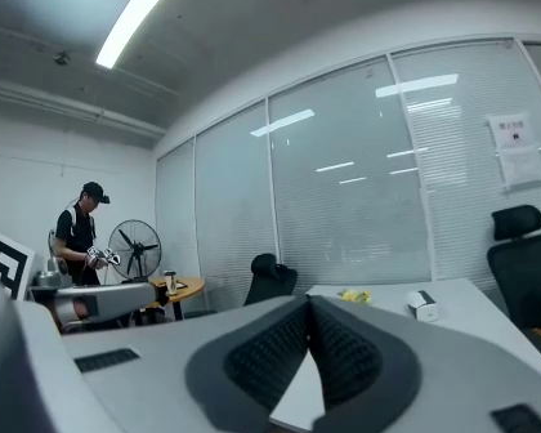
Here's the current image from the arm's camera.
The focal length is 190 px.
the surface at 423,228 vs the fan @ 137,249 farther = The fan @ 137,249
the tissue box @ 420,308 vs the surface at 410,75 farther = The surface at 410,75
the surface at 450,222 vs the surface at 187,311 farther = The surface at 187,311
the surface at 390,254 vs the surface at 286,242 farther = The surface at 286,242
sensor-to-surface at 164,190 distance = 2.639 metres
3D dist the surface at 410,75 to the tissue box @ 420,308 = 1.455 metres
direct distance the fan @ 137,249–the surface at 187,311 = 0.993 metres
